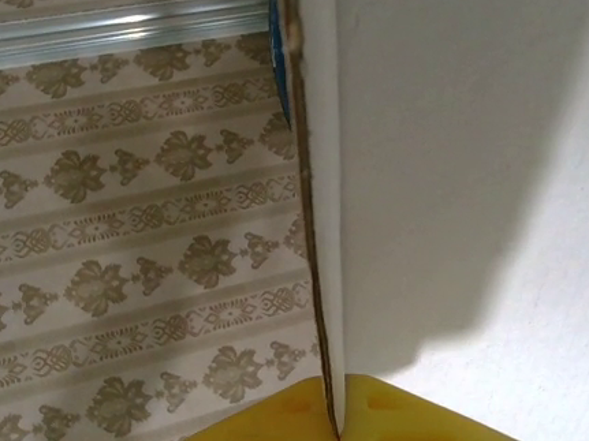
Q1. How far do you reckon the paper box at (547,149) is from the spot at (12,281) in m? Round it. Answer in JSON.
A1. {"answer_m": 0.68}

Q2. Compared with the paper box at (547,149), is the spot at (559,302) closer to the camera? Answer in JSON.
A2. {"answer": false}

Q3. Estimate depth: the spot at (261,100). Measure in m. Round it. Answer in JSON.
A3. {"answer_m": 0.73}

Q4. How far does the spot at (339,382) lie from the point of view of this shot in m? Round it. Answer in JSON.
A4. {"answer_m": 0.08}

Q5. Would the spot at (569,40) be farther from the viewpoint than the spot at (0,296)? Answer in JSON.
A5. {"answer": false}

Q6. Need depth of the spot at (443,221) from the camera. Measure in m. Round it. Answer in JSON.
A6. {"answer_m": 0.09}

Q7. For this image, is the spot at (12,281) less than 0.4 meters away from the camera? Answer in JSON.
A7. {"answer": false}

